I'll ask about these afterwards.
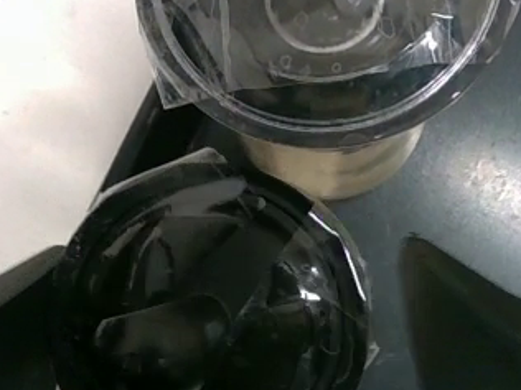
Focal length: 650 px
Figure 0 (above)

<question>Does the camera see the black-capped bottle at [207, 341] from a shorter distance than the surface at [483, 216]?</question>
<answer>yep</answer>
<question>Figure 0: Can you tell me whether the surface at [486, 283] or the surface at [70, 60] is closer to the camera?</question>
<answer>the surface at [486, 283]</answer>
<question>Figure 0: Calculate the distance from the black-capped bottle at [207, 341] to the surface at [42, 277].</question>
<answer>approximately 34 mm</answer>
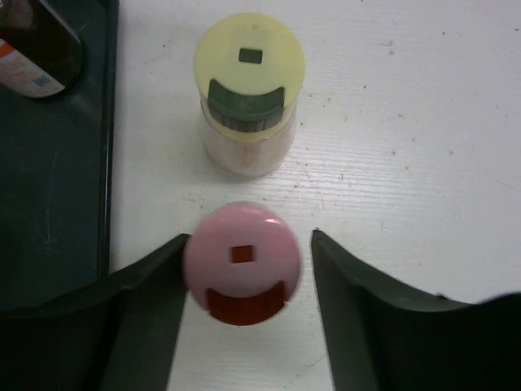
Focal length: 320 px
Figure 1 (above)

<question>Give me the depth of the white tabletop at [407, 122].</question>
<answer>approximately 245 mm</answer>
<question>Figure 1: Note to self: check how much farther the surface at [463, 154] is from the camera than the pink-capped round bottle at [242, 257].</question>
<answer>approximately 121 mm</answer>
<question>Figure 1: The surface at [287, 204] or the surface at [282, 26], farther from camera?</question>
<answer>the surface at [287, 204]</answer>
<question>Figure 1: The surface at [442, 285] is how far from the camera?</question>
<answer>approximately 236 mm</answer>
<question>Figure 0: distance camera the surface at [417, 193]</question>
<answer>approximately 225 mm</answer>
